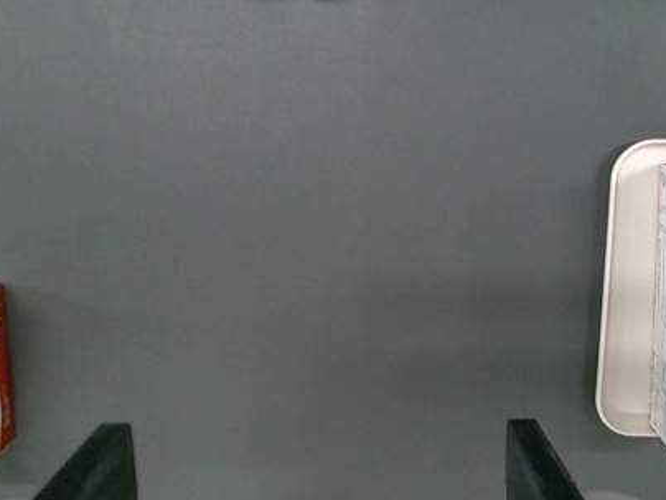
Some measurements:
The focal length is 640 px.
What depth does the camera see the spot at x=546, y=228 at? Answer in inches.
21.7 in
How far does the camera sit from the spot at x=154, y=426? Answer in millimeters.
617 mm
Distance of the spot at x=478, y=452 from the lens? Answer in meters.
0.599 m
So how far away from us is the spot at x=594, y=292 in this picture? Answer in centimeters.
56.2 cm
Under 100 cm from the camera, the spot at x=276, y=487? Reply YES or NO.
YES
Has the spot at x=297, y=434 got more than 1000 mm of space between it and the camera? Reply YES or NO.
NO
